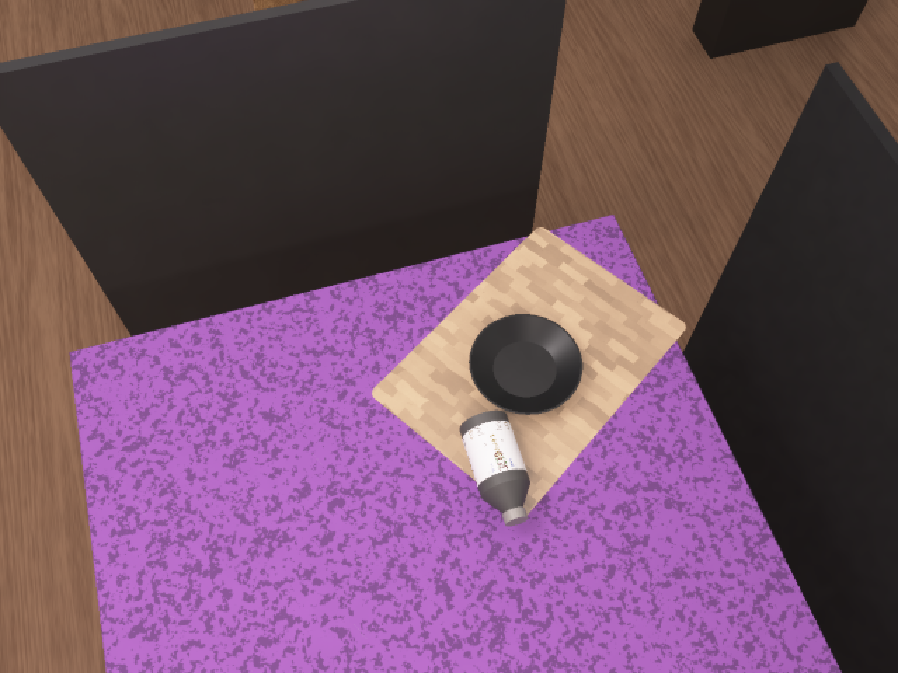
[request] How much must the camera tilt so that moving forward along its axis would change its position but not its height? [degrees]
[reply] 61°
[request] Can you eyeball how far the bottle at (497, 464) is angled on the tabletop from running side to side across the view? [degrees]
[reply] 74°
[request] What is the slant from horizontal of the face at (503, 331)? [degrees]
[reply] 31°
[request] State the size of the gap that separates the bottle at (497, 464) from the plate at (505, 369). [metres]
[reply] 0.013 m
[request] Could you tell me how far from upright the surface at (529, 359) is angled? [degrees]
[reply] 90°
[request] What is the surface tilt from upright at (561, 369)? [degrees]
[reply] 64°
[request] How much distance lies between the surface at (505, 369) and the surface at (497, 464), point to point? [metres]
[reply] 0.178 m
